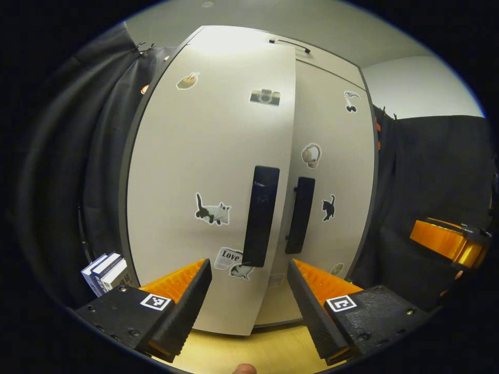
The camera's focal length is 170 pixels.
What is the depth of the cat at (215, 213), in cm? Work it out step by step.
Physical size ≈ 4.4 cm
Edges: (196, 206), (230, 219)
Size in pixels = √((230 - 196)² + (219 - 206)²) = 36 px
Distance = focal length × physical size / size in pixels = 170 × 4.4 / 36 = 20.8 cm
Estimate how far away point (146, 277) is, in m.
0.188
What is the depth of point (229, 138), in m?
0.187
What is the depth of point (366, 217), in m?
0.284
